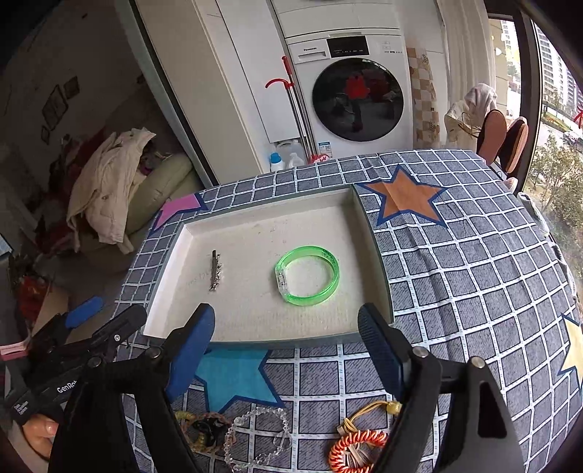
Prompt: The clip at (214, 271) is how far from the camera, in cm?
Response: 30.1 cm

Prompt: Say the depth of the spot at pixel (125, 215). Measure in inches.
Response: 33.7 in

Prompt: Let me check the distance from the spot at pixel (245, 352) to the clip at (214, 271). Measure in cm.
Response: 12.5 cm

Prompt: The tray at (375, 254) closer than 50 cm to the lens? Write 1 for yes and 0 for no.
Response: 1

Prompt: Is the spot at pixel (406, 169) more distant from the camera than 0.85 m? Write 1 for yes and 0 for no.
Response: 0

